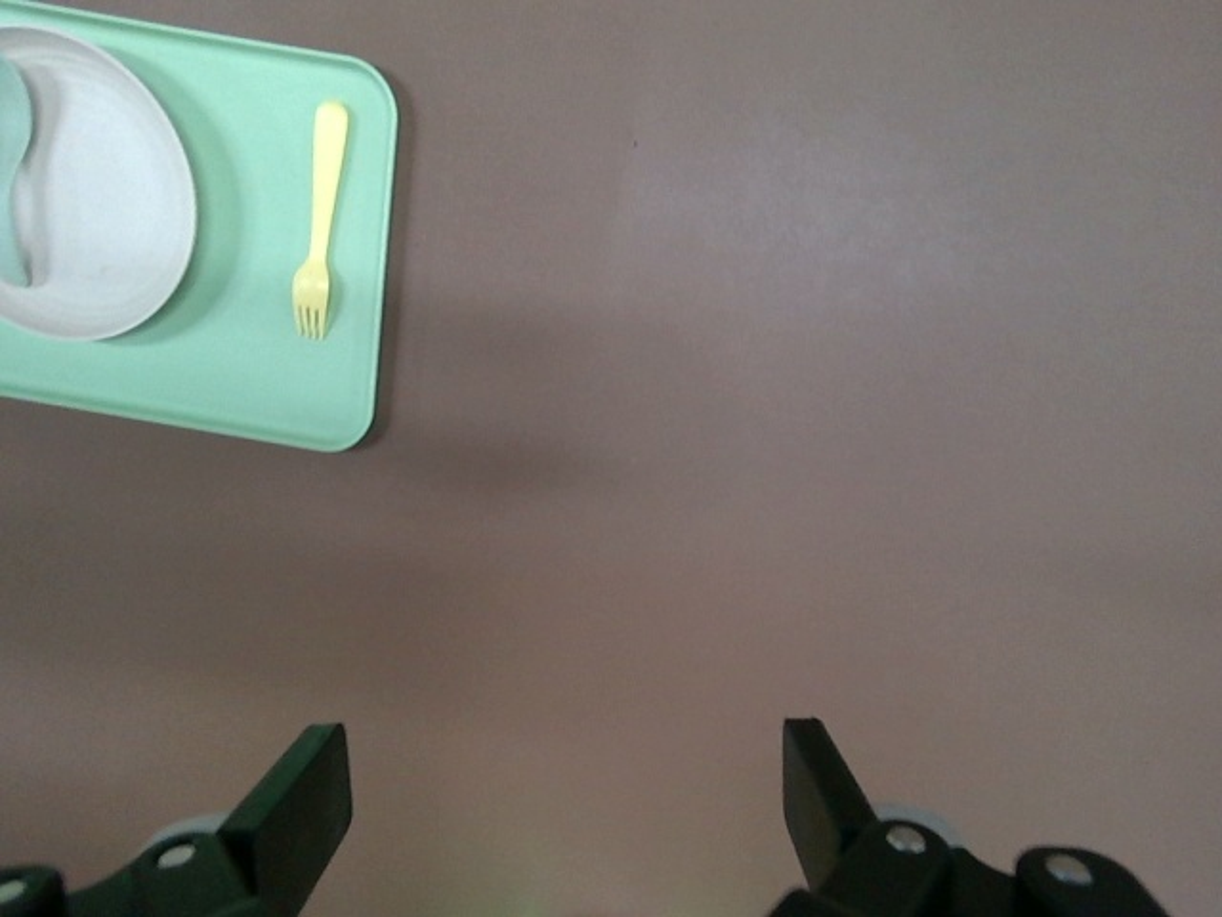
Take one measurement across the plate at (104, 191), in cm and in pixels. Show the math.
Actual size ≈ 19.0 cm
Opposite edges: (98, 48), (98, 339)
Size in the image = 339 - 48 = 291 px
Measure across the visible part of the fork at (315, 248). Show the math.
Actual size ≈ 15.6 cm
Opposite edges: (306, 336), (331, 102)
Size in the image = sqrt((331 - 306)^2 + (336 - 102)^2) = 235 px
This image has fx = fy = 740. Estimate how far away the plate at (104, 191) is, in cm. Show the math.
Depth = focal length * actual size / size in the image = 740 * 19.0 / 291 = 48.3 cm
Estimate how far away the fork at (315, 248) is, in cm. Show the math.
Depth = focal length * actual size / size in the image = 740 * 15.6 / 235 = 49.1 cm
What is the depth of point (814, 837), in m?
0.123
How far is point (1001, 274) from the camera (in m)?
0.488
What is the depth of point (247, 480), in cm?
55.9
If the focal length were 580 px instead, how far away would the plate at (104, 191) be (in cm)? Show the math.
Depth = focal length * actual size / size in the image = 580 * 19.0 / 291 = 37.9 cm
